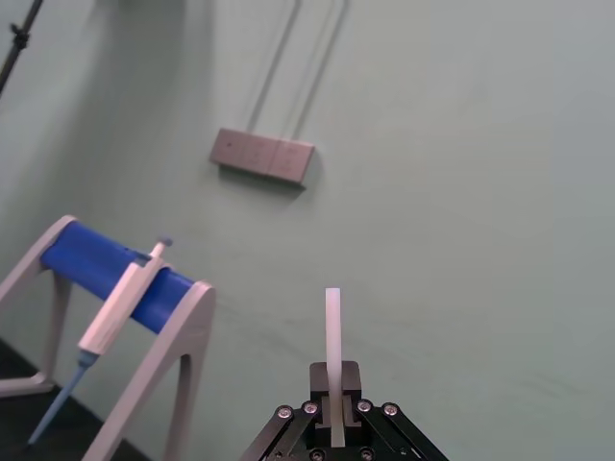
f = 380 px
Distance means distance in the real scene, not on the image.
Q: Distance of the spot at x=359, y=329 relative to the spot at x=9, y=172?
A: Approximately 137.7 cm.
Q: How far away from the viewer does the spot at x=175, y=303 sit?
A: Roughly 42.9 cm.
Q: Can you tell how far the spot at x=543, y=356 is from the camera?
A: I'd estimate 59.7 cm.
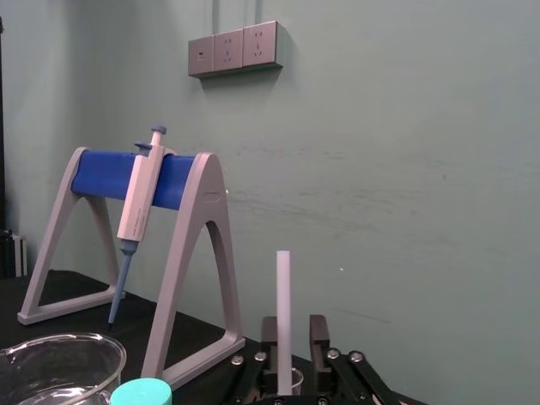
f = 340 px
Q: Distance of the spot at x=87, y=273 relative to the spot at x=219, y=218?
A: Approximately 108.1 cm.
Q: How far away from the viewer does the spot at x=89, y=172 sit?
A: Roughly 52.4 cm.
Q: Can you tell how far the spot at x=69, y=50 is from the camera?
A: I'd estimate 124.2 cm.
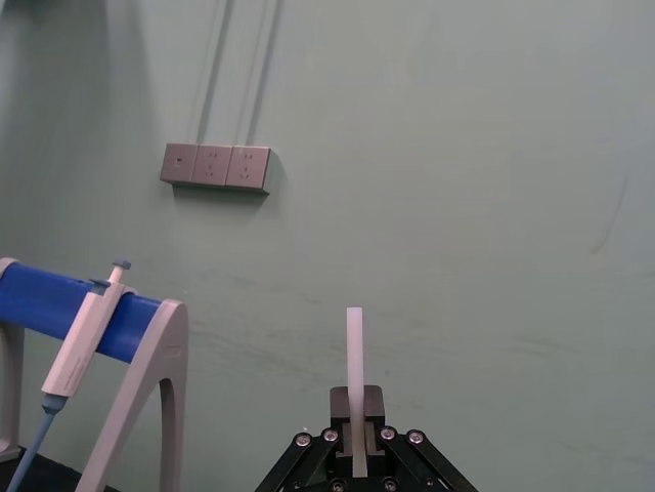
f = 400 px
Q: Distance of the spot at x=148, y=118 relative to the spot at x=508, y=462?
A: Approximately 104.5 cm.
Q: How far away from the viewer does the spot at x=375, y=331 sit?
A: Roughly 72.7 cm.
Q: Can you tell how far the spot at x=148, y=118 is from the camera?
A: I'd estimate 98.6 cm.
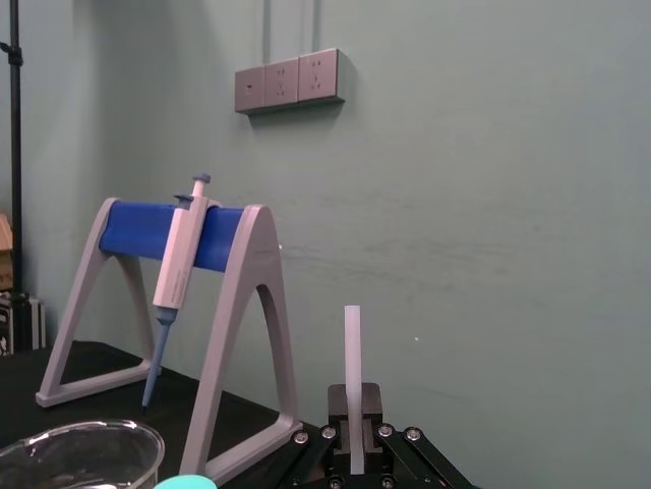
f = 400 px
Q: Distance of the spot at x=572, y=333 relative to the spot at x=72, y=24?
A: Approximately 166.9 cm.
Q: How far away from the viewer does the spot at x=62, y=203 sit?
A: Roughly 143.0 cm.
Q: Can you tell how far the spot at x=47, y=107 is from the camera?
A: I'd estimate 145.8 cm.
